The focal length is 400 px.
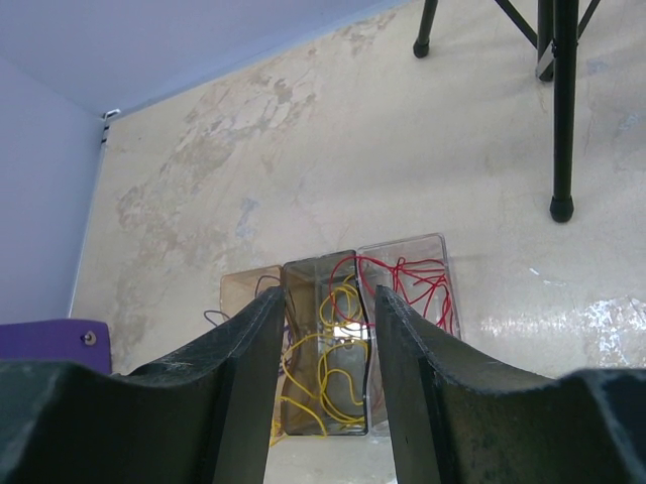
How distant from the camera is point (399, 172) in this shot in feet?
1.472

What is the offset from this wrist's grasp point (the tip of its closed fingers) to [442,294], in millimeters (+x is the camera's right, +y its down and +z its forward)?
(110, 28, 237)

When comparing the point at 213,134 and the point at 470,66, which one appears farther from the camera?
the point at 213,134

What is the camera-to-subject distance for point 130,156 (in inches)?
27.43

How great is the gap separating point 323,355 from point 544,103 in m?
0.343

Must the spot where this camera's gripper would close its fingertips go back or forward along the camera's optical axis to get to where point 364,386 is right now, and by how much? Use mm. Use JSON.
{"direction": "forward", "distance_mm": 186}

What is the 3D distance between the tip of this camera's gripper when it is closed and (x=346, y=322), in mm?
280

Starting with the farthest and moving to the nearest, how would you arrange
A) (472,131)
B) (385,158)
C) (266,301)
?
(385,158) → (472,131) → (266,301)

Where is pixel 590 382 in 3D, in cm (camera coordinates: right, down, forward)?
(2.1, 1.1, 3.2)

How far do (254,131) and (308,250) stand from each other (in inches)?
8.45

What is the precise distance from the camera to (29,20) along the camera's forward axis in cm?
59.5

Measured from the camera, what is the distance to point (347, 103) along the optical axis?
0.510 meters

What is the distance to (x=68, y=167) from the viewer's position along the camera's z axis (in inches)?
28.98

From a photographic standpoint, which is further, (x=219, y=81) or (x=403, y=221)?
(x=219, y=81)

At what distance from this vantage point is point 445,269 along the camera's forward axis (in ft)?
1.285

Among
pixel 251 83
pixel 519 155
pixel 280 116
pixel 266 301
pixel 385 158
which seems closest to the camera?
pixel 266 301

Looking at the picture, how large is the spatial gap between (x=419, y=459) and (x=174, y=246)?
0.562 m

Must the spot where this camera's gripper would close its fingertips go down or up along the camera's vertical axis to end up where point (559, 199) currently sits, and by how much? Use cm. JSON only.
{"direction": "up", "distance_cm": 6.0}

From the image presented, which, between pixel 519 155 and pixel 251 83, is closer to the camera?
pixel 519 155

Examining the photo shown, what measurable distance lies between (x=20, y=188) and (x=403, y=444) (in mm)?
797

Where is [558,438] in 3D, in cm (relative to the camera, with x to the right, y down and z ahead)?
(2.1, 1.7, 3.6)

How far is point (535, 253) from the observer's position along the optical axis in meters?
0.361

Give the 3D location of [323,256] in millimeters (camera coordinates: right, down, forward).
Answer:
(-7, 8, 384)

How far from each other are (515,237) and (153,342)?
47.2 cm

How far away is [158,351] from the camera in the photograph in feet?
1.755

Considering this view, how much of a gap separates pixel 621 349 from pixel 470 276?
0.427 ft

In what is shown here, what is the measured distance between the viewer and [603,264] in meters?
0.335
